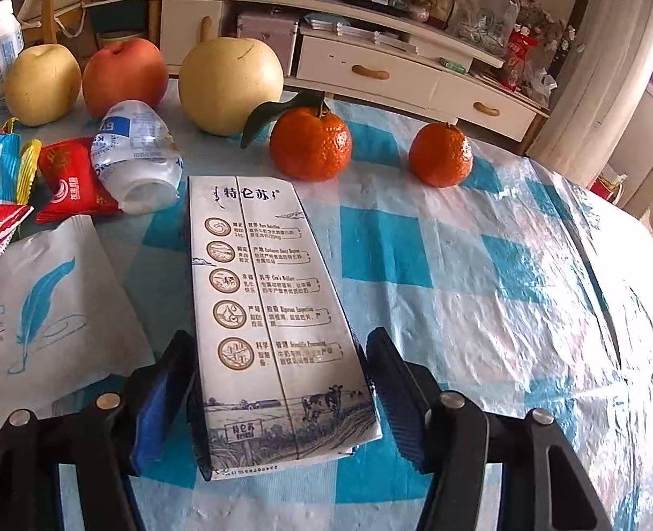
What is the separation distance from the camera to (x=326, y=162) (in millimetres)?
199

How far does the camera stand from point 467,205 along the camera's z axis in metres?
0.25

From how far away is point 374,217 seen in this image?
21.0 cm

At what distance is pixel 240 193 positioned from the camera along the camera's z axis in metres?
0.14

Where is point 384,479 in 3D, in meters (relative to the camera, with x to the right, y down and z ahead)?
(0.028, 0.091, 0.117)

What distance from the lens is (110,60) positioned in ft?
0.57

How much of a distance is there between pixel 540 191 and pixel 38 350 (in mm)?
433

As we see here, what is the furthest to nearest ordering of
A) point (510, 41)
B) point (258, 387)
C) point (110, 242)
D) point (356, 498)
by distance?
point (510, 41)
point (110, 242)
point (356, 498)
point (258, 387)

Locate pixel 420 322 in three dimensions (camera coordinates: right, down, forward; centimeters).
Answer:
(5.1, 3.0, 17.0)

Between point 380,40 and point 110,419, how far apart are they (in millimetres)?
1339

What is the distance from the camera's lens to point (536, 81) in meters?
1.05

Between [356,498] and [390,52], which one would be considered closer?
[356,498]

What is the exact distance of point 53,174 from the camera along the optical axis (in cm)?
14.0

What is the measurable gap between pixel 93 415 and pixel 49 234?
0.355 feet

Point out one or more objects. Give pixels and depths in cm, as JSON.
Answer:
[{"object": "white wet-wipe pack", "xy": [13, 325], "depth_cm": 8.3}, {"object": "flattened white milk carton", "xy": [270, 309], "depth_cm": 10.8}]

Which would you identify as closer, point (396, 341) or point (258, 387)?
point (258, 387)

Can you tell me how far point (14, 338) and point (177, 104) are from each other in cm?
24.1

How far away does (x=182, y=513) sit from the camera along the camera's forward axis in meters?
0.09
